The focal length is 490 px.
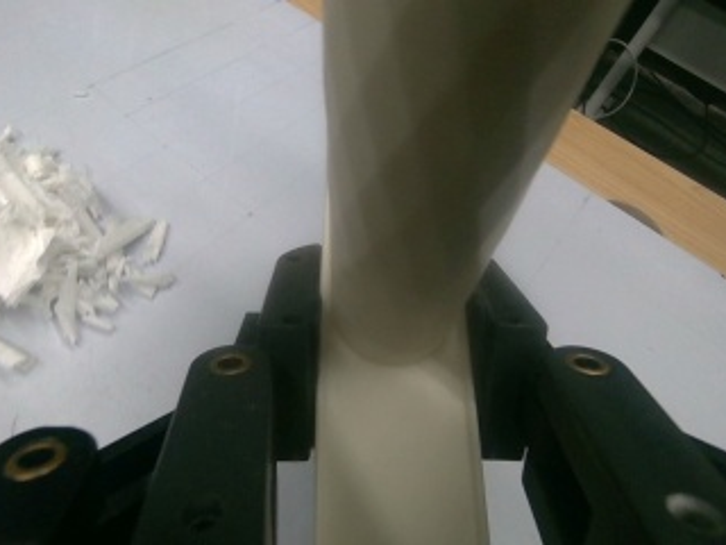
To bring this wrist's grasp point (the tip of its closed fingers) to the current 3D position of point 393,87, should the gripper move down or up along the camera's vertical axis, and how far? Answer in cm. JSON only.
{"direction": "up", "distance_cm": 2.5}

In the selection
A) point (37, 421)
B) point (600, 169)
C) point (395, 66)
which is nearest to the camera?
point (395, 66)

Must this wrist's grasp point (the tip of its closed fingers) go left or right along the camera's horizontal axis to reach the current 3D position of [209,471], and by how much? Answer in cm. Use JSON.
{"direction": "left", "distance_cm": 2.1}

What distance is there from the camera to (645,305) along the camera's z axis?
0.824 ft

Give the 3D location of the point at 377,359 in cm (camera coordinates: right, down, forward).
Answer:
(0.3, 1.5, 8.6)

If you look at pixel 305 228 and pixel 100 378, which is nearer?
pixel 100 378

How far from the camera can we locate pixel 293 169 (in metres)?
0.25

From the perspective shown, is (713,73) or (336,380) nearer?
(336,380)

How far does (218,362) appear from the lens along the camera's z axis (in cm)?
7.2

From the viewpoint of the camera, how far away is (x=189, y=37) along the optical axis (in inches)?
11.56

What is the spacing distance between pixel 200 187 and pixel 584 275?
0.20 meters

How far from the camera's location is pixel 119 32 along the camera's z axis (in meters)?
0.28

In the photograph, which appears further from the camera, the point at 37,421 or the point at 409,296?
the point at 37,421

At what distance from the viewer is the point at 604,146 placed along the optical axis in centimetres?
34.9

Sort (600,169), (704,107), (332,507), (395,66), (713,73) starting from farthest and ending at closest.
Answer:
(704,107)
(713,73)
(600,169)
(332,507)
(395,66)

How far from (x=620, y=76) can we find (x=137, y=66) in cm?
150.0

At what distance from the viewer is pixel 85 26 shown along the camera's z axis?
28.0 centimetres

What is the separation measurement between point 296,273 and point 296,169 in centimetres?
16.7

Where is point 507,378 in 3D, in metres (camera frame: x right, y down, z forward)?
(0.023, 0.017, 0.080)

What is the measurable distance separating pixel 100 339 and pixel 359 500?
0.489 ft

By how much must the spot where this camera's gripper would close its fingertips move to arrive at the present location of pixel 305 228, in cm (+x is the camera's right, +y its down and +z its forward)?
(-3.1, -2.7, 12.1)

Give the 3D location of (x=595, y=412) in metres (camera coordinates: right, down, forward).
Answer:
(0.029, 0.018, 0.063)

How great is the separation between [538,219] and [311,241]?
125 millimetres

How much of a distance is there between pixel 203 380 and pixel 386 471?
31mm

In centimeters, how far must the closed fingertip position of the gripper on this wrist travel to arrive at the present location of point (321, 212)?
13.5

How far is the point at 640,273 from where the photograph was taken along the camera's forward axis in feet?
0.86

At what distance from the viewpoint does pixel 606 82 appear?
4.759 feet
